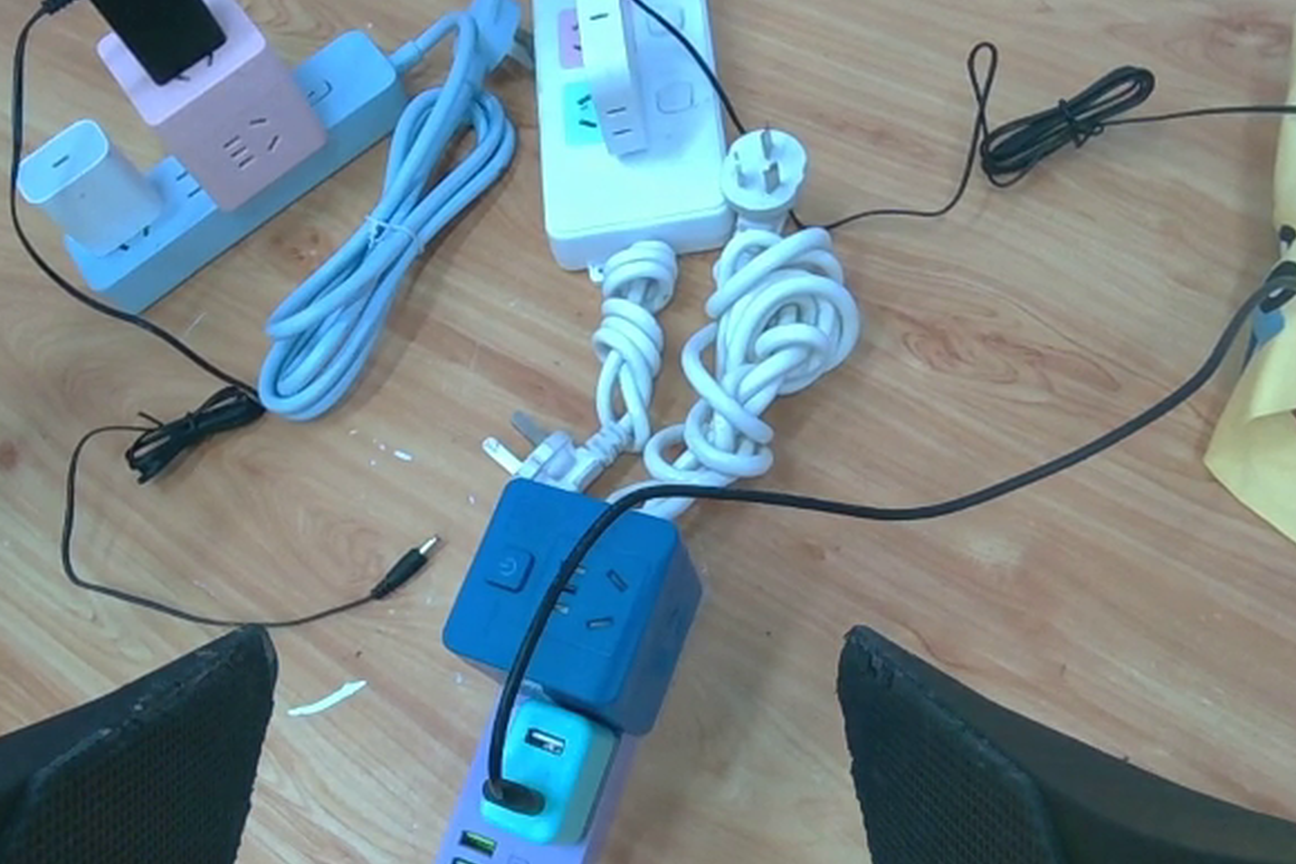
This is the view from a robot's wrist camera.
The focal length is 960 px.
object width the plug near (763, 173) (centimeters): 3.2
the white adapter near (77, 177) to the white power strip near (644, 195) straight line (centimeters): 23.9
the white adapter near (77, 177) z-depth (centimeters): 40.2
